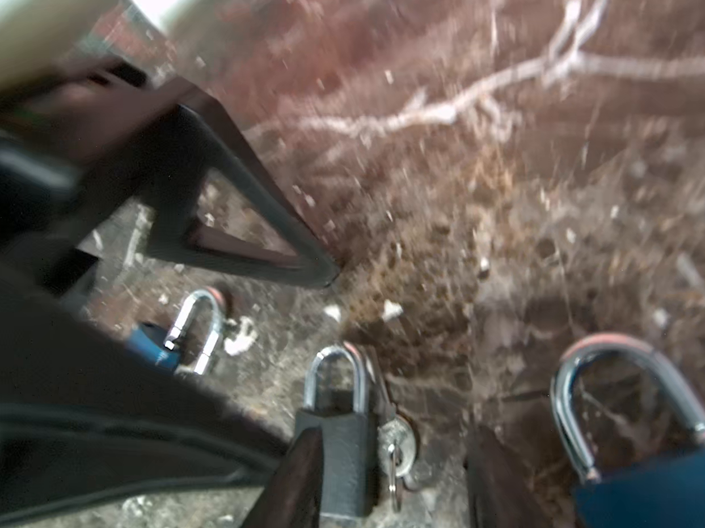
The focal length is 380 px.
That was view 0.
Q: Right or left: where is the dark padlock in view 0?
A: right
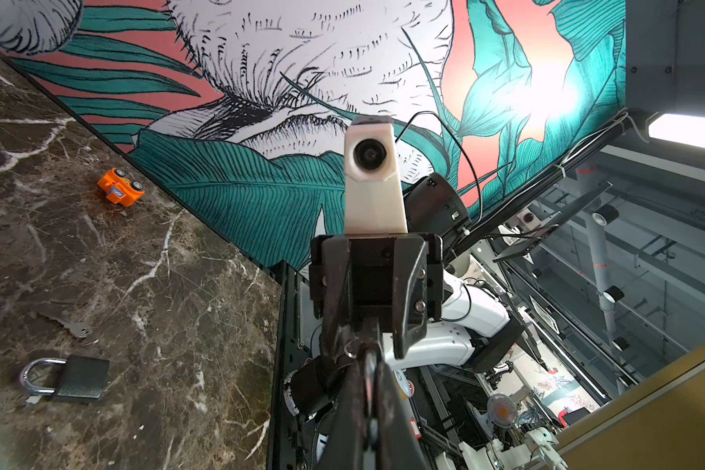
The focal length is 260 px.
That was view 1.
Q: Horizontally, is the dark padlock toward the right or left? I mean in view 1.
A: left
